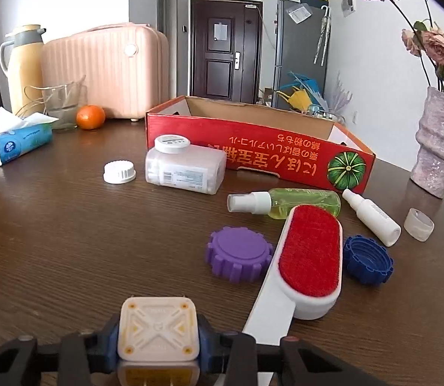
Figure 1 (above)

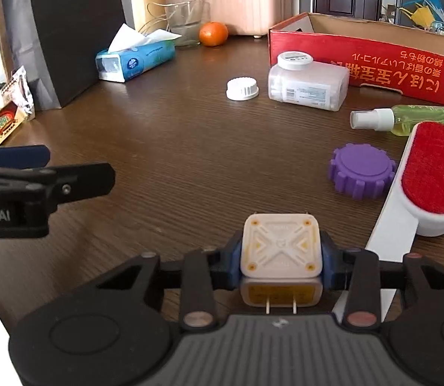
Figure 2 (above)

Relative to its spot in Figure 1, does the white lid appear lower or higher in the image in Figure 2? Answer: higher
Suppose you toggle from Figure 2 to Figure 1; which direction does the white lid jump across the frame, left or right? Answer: left
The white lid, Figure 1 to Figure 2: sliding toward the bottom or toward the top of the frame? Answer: toward the top
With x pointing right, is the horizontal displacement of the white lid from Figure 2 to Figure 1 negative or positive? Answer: negative
